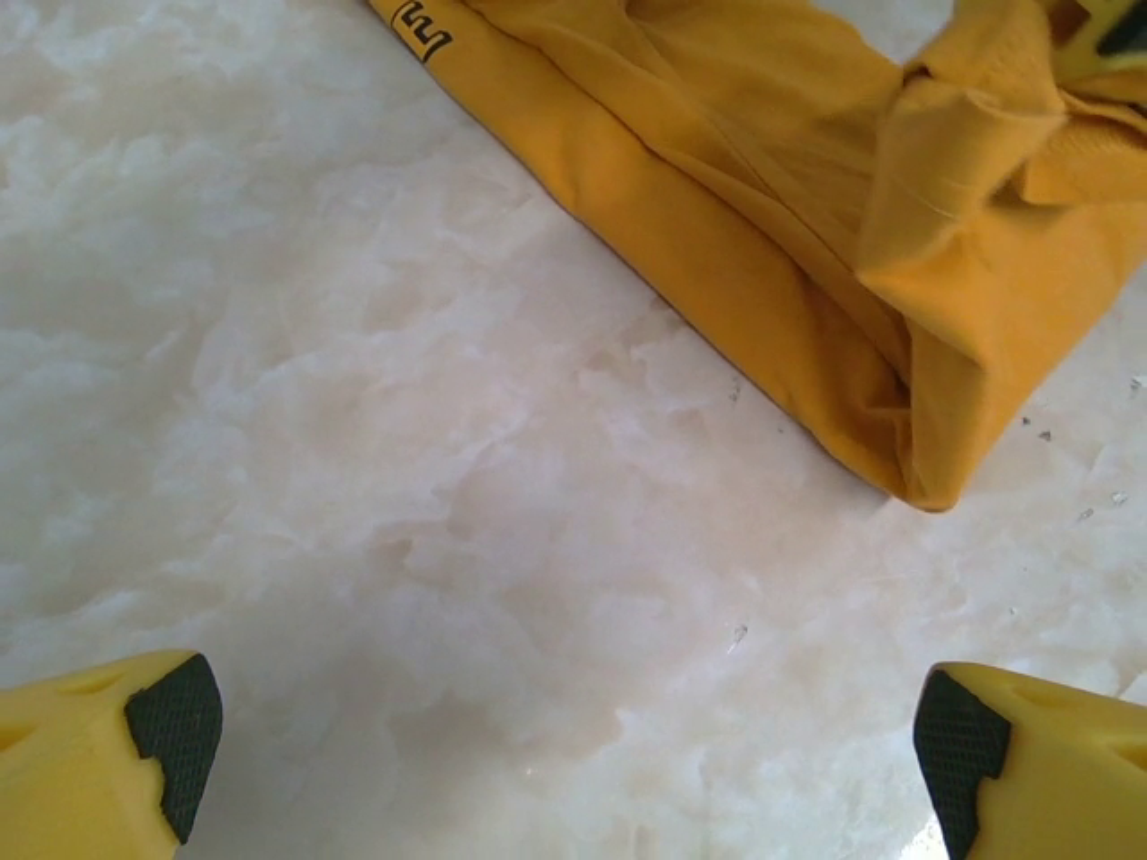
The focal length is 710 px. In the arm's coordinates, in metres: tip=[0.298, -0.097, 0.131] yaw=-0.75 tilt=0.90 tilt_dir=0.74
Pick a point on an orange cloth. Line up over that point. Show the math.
Orange cloth: at (893, 240)
Going straight down, the gripper lands at: (521, 732)
Gap right in the image ≈ 0.082 m
Gap up in the image ≈ 0.106 m
Image right, in the arm's axes = (cos(yaw), sin(yaw)) = (cos(-0.75), sin(-0.75)) = (0.732, -0.682)
Image up, in the arm's axes = (-sin(yaw), cos(yaw)) = (0.682, 0.732)
Move = gap right * image right + gap up * image up = 0.082 * (0.732, -0.682) + 0.106 * (0.682, 0.732) = (0.132, 0.022) m
Goal = tip + move = (0.298, -0.097) + (0.132, 0.022) = (0.430, -0.075) m
Length of the move = sqrt(0.132^2 + 0.022^2) = 0.134 m
Lined up before moving (within 0.02 m)? 0.134 >= 0.02, so no
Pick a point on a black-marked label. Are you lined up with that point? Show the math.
Black-marked label: at (420, 36)
Going straight down, the gripper lands at: (521, 732)
Gap right in the image ≈ -0.053 m
Gap up in the image ≈ 0.269 m
Image right, in the arm's axes = (cos(yaw), sin(yaw)) = (cos(-0.75), sin(-0.75)) = (0.732, -0.682)
Image up, in the arm's axes = (-sin(yaw), cos(yaw)) = (0.682, 0.732)
Move = gap right * image right + gap up * image up = -0.053 * (0.732, -0.682) + 0.269 * (0.682, 0.732) = (0.145, 0.233) m
Goal = tip + move = (0.298, -0.097) + (0.145, 0.233) = (0.443, 0.136) m
Length of the move = sqrt(0.145^2 + 0.233^2) = 0.274 m
Lined up (within 0.02 m)? 0.274 >= 0.02, so no
